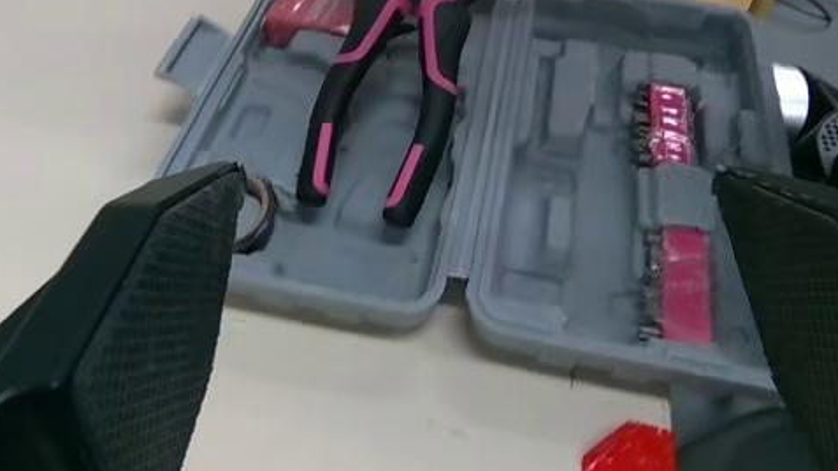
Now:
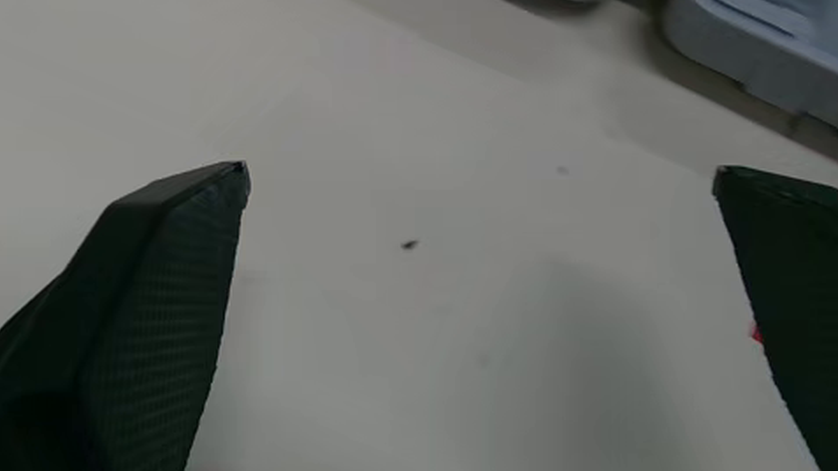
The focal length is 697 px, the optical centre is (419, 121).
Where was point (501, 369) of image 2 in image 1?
out of view
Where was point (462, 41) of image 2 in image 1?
[344, 399]
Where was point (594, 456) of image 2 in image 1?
out of view
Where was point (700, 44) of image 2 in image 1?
[499, 345]
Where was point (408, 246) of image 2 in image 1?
out of view
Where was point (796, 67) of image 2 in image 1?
[561, 349]
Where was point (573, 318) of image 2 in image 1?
out of view
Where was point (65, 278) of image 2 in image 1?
on the gripper
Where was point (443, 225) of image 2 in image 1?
out of view
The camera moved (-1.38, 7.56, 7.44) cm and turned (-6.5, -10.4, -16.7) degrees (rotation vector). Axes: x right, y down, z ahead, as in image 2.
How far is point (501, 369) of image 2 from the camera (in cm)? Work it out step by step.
In image 1: out of view, so can't triangulate
Depth ~ 11.4 cm
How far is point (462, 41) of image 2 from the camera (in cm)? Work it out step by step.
In image 1: (344, 399)
Lens distortion: small
Corrected for the turn = (344, 399) rotated by (6.5, 10.4, 16.7) degrees = (408, 296)
Disparity in y = 296 - 41 = 255 px
Pixels from centre = 296 - 121 = 175 px
Depth = (focal length * move down - pixels from centre * move ahead) / disparity = (697 * 7.56 - 175 * 7.44) / 255 = (5269.32 - 1302) / 255 = 3967.32 / 255 = 15.6 cm
